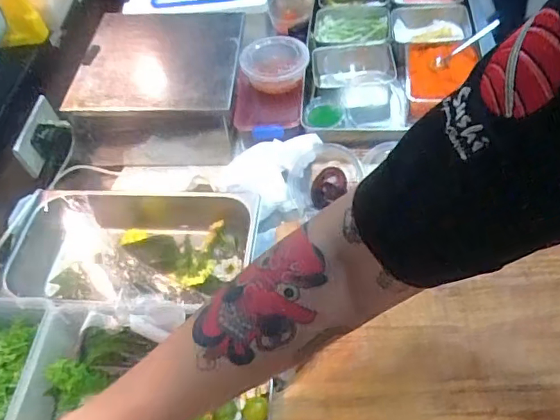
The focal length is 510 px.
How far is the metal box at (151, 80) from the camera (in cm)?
84.2
